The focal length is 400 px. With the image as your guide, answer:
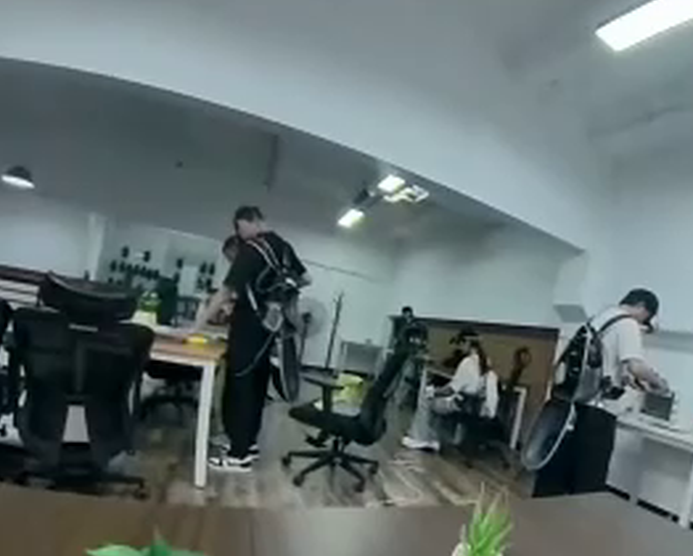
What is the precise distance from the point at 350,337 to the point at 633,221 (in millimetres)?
3655

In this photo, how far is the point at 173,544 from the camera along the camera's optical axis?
43.9cm

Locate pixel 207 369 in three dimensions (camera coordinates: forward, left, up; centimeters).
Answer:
(227.6, 76.9, -46.5)

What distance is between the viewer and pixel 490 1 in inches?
104.25

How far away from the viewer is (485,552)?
1.130ft

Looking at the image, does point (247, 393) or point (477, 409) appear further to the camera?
point (477, 409)

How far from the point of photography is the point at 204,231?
576.2 centimetres

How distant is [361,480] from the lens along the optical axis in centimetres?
247.8

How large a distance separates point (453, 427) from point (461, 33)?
3.62m

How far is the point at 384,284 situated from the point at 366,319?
1.681 ft

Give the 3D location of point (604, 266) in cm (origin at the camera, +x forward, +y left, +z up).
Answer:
(302.6, -220.2, 19.3)

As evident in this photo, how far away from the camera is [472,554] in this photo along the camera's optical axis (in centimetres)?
34.7

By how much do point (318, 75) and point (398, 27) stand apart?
72.8 centimetres

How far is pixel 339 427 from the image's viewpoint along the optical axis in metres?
2.47

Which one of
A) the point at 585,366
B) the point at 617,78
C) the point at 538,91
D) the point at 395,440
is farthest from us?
the point at 395,440

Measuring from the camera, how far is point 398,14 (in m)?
2.91

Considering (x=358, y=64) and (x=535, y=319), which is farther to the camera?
(x=535, y=319)

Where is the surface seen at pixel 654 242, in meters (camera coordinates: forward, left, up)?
(2.564, -2.375, 0.409)

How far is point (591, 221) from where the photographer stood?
3.18 metres

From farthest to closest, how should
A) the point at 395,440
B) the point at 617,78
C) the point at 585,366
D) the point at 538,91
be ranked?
the point at 395,440 > the point at 538,91 > the point at 617,78 > the point at 585,366

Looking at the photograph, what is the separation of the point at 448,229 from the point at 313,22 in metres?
3.34

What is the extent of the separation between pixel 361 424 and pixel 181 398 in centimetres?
206.5
